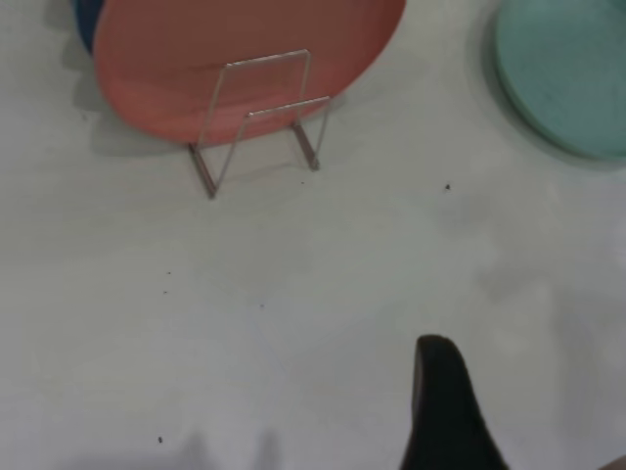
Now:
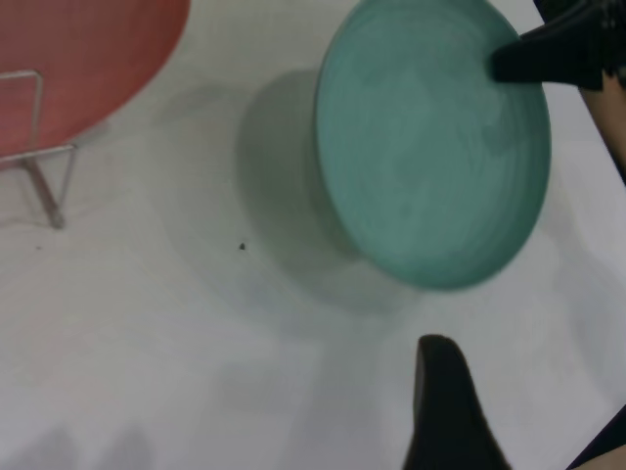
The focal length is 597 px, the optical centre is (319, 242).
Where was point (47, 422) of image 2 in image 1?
[310, 299]
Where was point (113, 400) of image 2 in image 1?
[353, 291]
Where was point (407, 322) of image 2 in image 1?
[603, 258]
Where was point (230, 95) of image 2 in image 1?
[440, 68]
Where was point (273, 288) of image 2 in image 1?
[474, 221]
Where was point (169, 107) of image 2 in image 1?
[392, 80]
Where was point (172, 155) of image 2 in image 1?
[393, 117]
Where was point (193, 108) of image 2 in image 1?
[410, 80]
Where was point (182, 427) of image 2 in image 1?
[401, 316]
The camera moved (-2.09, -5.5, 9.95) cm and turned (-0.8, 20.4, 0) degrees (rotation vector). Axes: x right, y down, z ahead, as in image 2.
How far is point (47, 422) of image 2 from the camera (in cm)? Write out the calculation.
Match in image 1: (310, 299)
Lens distortion: small
Corrected for the turn = (310, 299) rotated by (0.8, -20.4, 0) degrees = (87, 294)
Parallax in y = 294 − 422 = -128 px
Pixels from centre = 294 − 242 = 52 px
Depth = (focal length × move down − pixels from centre × move ahead) / parallax = (597 × (-5.5) − 52 × 9.95) / (-128) = (-3283.5 − 517.4) / (-128) = -3800.9 / (-128) = 29.7 cm
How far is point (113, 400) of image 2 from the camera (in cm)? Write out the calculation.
Match in image 1: (353, 291)
Lens distortion: small
Corrected for the turn = (353, 291) rotated by (0.8, -20.4, 0) degrees = (135, 285)
Parallax in y = 285 − 400 = -115 px
Pixels from centre = 285 − 242 = 43 px
Depth = (focal length × move down − pixels from centre × move ahead) / parallax = (597 × (-5.5) − 43 × 9.95) / (-115) = (-3283.5 − 427.85) / (-115) = -3711.35 / (-115) = 32.3 cm
